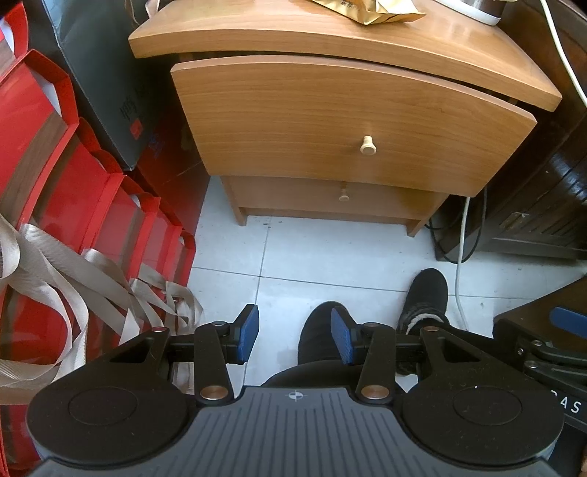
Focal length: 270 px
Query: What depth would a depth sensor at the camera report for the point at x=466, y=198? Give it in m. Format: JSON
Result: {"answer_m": 0.439}
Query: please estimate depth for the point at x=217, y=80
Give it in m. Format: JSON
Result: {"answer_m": 0.204}
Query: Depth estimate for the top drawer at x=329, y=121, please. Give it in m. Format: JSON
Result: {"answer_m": 0.250}
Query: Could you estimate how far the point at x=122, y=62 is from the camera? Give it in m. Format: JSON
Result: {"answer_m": 0.218}
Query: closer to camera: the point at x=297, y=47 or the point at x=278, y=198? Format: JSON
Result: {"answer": "point at x=297, y=47"}
